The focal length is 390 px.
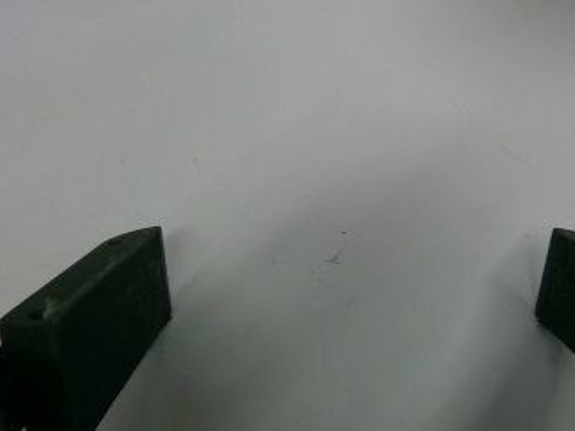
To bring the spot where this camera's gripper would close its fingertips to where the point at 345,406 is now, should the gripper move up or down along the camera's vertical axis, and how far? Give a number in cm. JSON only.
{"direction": "down", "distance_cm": 3.7}

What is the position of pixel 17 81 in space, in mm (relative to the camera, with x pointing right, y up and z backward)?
(-93, 46, -142)

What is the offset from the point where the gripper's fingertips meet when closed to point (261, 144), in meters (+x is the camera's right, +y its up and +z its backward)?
(-0.027, 0.030, -0.011)

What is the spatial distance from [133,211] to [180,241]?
18 millimetres

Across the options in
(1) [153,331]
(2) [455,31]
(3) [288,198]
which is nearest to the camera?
(1) [153,331]

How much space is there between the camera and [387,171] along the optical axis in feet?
0.38

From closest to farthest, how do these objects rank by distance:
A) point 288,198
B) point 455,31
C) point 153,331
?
point 153,331
point 288,198
point 455,31

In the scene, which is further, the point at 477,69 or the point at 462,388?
the point at 477,69

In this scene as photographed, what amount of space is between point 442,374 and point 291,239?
0.05 meters

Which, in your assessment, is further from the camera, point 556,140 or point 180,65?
point 180,65

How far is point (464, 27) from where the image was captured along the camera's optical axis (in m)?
0.14

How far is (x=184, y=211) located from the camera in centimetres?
11.4

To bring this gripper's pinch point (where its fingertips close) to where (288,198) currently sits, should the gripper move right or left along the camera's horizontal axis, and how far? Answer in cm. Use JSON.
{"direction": "left", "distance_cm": 1.8}

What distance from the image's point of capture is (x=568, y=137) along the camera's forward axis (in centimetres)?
11.6

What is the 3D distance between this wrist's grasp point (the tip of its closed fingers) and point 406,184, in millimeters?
24

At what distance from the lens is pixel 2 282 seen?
10.8 cm

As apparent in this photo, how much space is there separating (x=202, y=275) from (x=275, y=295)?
0.02 m

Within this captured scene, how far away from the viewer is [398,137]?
0.12 meters

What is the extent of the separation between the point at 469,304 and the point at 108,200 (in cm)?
10.4

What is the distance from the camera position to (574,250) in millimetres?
71

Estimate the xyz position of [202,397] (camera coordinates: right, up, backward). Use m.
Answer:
(-0.020, -0.042, -0.092)

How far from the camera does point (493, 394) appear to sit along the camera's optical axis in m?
0.09

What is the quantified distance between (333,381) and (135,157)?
0.287ft

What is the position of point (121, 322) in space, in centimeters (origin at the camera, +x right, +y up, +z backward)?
(-2.8, -1.8, -6.9)

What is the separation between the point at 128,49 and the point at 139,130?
0.04 metres

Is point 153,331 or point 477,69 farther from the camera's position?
point 477,69

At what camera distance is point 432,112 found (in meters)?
0.12
